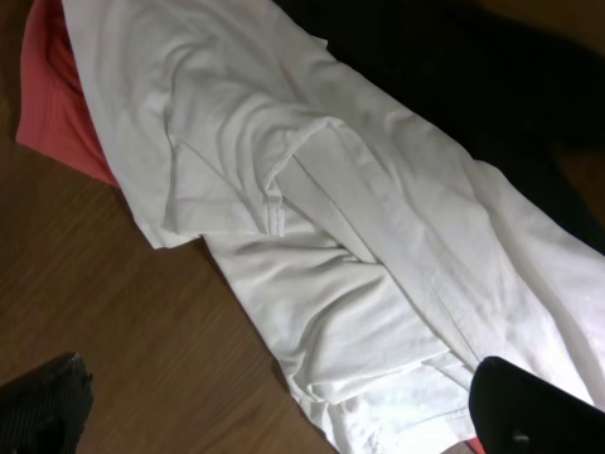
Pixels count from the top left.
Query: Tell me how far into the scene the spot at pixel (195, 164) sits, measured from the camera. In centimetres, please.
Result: 27.3 centimetres
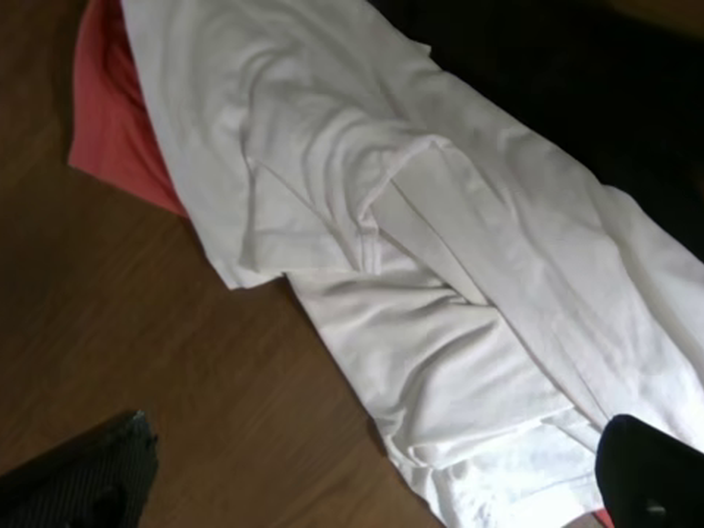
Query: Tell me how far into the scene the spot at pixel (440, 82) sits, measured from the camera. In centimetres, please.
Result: 30.0 centimetres
